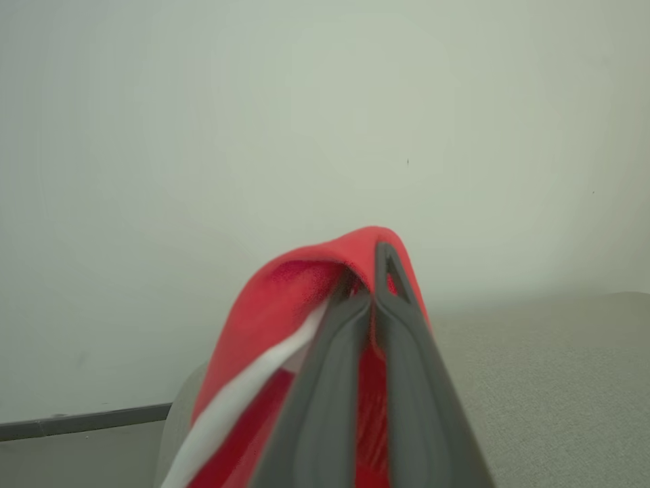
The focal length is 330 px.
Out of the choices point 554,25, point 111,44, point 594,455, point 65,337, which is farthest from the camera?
point 65,337

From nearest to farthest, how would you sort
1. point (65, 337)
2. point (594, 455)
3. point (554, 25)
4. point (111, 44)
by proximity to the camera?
point (594, 455)
point (111, 44)
point (554, 25)
point (65, 337)

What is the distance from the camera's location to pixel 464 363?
0.492 meters

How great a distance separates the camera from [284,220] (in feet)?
2.086

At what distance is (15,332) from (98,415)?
0.802ft

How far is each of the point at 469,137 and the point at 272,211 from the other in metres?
0.405

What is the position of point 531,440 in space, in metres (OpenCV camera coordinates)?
(0.245, 0.235, 0.375)

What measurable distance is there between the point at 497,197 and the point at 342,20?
1.534 ft

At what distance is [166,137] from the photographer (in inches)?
21.21

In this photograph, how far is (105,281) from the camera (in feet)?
2.026

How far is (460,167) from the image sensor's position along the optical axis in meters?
0.656

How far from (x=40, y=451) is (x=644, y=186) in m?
1.520

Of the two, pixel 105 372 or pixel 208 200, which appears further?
pixel 105 372

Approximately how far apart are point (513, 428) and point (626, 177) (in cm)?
73.4

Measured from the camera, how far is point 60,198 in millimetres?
546

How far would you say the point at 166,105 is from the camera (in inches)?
20.47

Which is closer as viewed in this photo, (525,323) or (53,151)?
(53,151)

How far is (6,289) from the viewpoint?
58.7 cm

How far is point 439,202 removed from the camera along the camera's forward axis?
68.3cm

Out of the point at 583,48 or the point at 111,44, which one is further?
the point at 583,48

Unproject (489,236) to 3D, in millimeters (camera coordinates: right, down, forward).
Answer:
(381, -16, 747)

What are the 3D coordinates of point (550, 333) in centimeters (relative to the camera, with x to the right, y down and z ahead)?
(40.1, 16.0, 56.1)

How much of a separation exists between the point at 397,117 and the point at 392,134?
0.030 meters
